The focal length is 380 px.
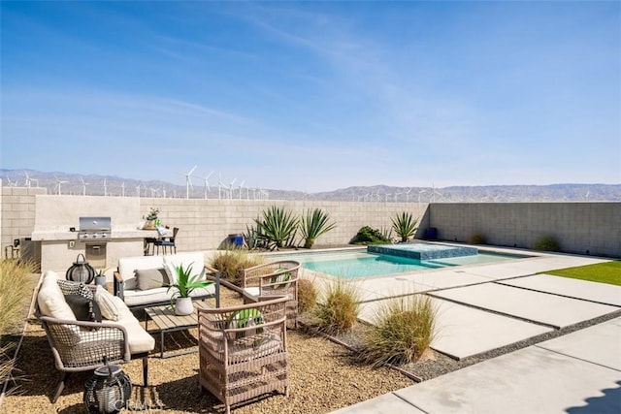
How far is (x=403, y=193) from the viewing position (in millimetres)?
17719

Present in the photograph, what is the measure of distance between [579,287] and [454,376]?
5349 millimetres

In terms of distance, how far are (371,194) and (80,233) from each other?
1181 cm

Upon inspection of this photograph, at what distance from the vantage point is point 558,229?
13.2 m

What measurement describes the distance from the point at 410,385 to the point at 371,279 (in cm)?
458

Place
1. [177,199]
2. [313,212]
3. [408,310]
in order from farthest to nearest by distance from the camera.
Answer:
[313,212]
[177,199]
[408,310]

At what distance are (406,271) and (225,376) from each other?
7065 mm

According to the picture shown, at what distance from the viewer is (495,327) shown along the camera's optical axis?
4.79m

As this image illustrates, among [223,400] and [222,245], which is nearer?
[223,400]

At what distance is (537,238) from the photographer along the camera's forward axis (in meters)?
13.8

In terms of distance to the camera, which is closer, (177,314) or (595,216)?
(177,314)

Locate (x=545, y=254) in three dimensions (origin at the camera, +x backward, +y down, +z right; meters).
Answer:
(-12.11, 1.52, 7.53)

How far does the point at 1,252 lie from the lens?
29.4 ft

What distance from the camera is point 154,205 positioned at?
11.5 meters

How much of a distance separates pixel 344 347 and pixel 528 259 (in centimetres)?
912

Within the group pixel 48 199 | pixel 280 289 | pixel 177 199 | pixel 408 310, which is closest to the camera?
pixel 408 310

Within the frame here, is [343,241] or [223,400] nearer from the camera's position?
[223,400]

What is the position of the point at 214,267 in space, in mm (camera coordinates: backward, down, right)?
(-7938, 1263, -2006)

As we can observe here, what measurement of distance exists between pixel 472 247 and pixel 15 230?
13.4m

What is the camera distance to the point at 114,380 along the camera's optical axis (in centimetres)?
279

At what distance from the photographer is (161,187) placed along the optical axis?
12750mm

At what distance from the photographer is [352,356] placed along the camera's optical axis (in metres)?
3.95

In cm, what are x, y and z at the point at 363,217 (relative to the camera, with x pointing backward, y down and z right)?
(-1592, 45, 223)
